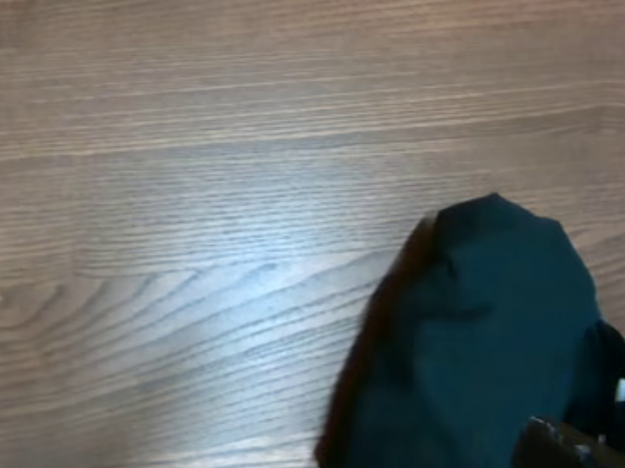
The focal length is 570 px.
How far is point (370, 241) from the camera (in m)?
0.427
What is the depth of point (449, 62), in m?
0.465
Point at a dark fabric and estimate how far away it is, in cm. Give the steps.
Position in the image: (500, 352)
Endpoints: (393, 330), (595, 428)
Span in the image = sqrt((595 - 393)^2 + (428 - 330)^2) = 225 px
Real span: about 14.1 cm
Depth = focal length * real span / span in the image = 570 * 14.1 / 225 = 35.7 cm
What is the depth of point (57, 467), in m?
0.366
